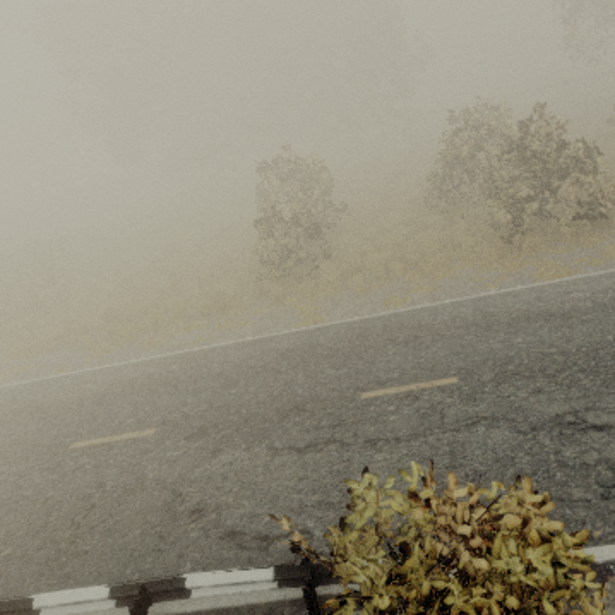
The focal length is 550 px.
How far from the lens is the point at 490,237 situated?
638 inches

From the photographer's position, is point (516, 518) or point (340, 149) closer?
point (516, 518)

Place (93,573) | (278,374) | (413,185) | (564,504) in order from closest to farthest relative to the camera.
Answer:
1. (564,504)
2. (93,573)
3. (278,374)
4. (413,185)

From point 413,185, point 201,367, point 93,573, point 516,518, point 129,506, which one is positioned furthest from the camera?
point 413,185

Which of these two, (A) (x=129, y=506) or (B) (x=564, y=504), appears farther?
(A) (x=129, y=506)

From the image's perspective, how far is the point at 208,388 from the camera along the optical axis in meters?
12.5

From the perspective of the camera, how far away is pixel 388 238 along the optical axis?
1801cm

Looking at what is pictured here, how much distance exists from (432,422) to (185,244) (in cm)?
1988

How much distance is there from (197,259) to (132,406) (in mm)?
11398

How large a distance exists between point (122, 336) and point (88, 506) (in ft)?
26.6

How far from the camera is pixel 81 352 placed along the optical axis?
18.0 m

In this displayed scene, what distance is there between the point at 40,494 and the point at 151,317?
751 cm

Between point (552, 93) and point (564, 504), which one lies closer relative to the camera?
point (564, 504)

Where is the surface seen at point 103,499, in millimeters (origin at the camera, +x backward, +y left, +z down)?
(-10147, 3150, 2954)

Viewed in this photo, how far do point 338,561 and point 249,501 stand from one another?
4.60 metres
